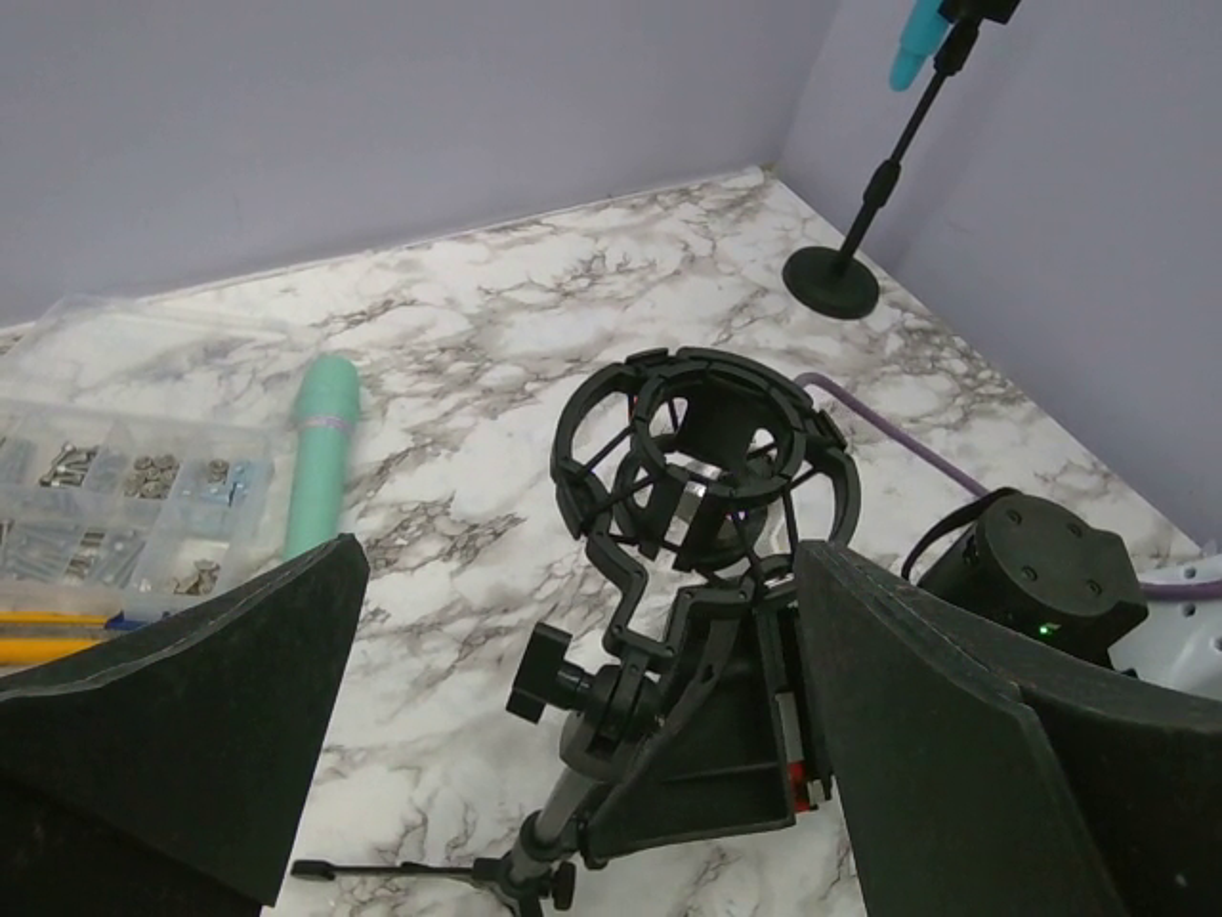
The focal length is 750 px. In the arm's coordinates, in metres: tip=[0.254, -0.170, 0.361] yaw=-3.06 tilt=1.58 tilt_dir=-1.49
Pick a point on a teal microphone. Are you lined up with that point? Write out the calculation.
Teal microphone: at (329, 400)
Where the gripper would land, going straight down: (482, 904)
Gap right in the picture: about -0.148 m
Gap up in the picture: about 0.309 m
Picture right, in the arm's axes = (cos(yaw), sin(yaw)) = (cos(-3.06), sin(-3.06)) = (-0.997, -0.082)
Picture up, in the arm's axes = (-sin(yaw), cos(yaw)) = (0.082, -0.997)
Move = gap right * picture right + gap up * picture up = -0.148 * (-0.997, -0.082) + 0.309 * (0.082, -0.997) = (0.173, -0.296) m
New position = tip + move = (0.254, -0.170) + (0.173, -0.296) = (0.427, -0.466) m
Length of the move = sqrt(0.173^2 + (-0.296)^2) = 0.343 m
Lined up (within 0.02 m)? 0.343 >= 0.02, so no
